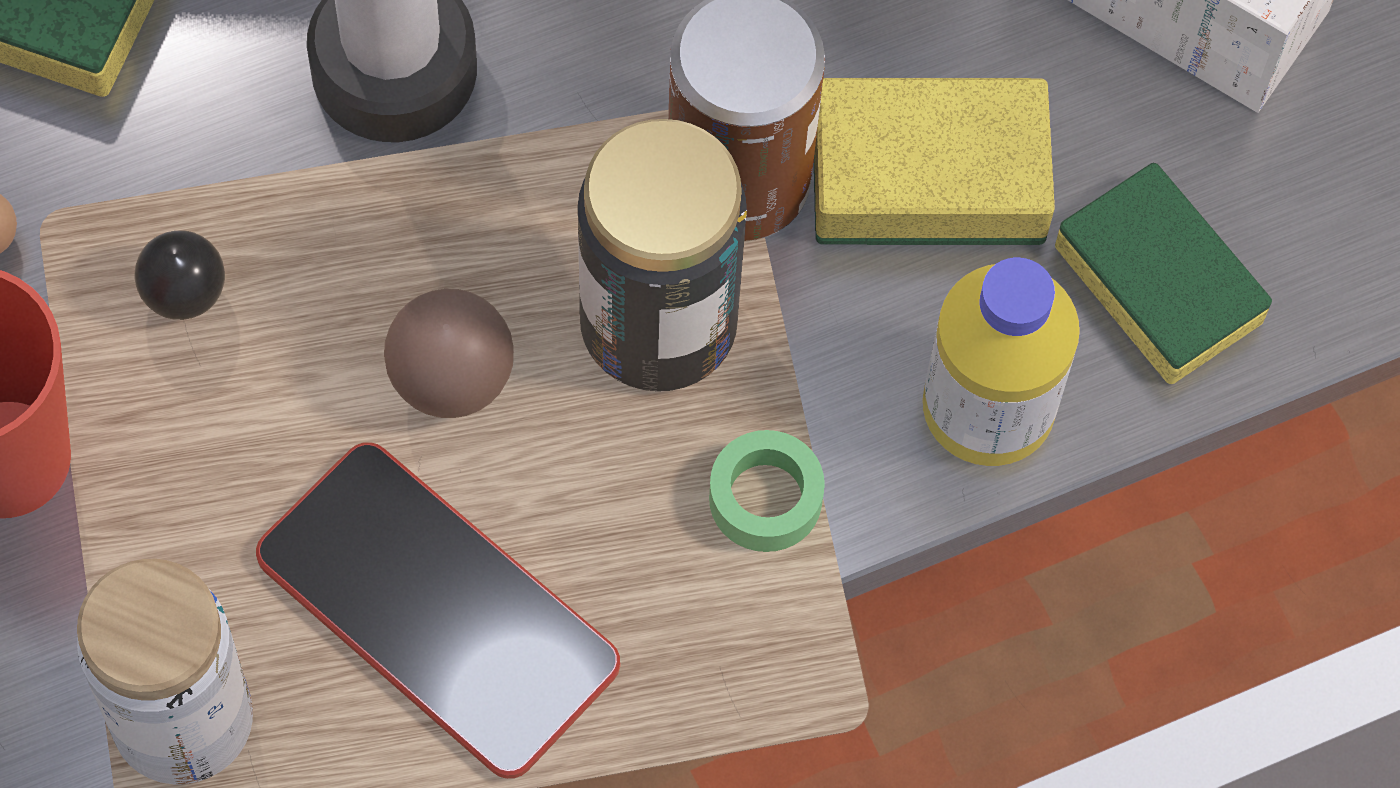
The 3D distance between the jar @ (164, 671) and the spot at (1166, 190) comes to 1.7 feet.
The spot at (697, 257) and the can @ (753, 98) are 0.3 feet apart.
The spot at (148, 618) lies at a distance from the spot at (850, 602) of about 3.8 feet.
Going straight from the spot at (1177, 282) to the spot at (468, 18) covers 1.1 feet.
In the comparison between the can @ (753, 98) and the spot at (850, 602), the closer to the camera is the can @ (753, 98).
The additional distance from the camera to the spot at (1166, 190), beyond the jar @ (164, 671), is 0.7 feet.
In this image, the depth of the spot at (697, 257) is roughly 4.7 feet.
